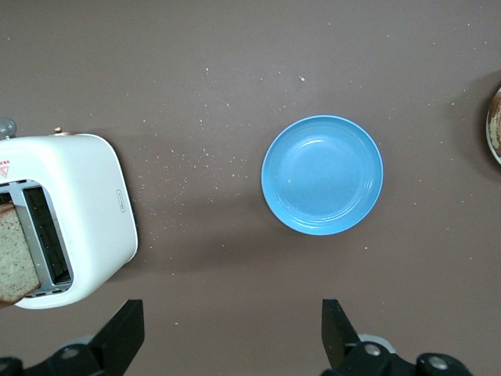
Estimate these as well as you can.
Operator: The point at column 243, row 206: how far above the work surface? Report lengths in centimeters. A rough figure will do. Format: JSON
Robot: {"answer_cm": 0}
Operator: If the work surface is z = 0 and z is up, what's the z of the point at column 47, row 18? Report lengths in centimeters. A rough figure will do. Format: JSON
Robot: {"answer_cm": 0}
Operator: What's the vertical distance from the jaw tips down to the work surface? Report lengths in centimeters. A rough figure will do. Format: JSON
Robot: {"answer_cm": 37}
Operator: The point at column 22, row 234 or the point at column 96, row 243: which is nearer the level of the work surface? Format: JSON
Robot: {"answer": "point at column 96, row 243"}
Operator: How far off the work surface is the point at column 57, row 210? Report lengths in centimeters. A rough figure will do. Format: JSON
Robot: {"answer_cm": 16}
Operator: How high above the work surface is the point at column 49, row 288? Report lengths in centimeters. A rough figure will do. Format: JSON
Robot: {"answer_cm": 16}
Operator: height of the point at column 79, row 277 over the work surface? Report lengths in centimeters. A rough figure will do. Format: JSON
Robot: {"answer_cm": 16}
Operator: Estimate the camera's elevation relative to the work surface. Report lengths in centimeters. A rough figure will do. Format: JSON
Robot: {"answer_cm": 52}
